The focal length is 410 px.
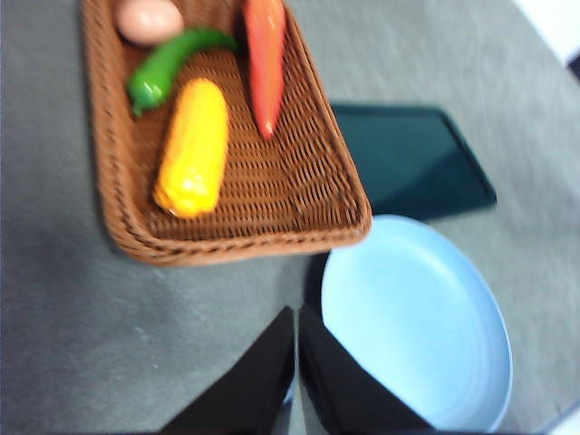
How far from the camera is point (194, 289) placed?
0.31 metres

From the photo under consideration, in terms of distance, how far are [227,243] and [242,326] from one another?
8.3 centimetres

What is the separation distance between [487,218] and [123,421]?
17.69 inches

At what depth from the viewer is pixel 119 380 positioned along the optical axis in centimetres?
25.9

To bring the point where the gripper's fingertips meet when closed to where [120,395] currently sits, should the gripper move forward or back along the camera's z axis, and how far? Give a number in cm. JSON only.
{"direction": "forward", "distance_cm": 13.3}

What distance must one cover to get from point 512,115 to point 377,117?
0.31 meters

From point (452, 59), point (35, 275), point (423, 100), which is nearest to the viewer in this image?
point (35, 275)

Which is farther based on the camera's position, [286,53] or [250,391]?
[286,53]

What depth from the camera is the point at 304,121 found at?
0.39 meters

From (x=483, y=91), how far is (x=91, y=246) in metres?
0.64

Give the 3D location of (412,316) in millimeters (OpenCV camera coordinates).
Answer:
(107, 91, 382)

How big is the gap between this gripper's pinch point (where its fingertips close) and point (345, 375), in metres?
0.04

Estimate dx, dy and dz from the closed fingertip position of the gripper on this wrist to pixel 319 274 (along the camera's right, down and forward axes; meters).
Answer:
(0.019, 0.020, 0.241)

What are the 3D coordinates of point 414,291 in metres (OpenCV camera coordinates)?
(0.113, 0.071, 0.397)

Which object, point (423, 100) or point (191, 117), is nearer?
point (191, 117)

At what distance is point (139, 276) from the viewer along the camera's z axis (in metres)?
0.29

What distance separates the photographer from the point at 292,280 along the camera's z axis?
34.9cm

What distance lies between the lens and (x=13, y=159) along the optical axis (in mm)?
296

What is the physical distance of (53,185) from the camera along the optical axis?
0.30 meters

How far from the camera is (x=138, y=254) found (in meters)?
0.24

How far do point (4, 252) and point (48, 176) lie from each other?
64 mm

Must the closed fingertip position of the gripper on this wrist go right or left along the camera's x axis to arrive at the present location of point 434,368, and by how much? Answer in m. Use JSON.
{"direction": "right", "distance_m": 0.120}

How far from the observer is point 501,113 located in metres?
0.67

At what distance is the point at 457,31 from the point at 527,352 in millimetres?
579

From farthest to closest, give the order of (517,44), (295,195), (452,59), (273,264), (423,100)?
(517,44) > (452,59) > (423,100) > (295,195) > (273,264)

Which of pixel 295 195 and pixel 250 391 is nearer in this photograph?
pixel 250 391

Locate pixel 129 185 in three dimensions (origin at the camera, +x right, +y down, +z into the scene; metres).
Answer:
(-0.105, -0.021, 0.259)
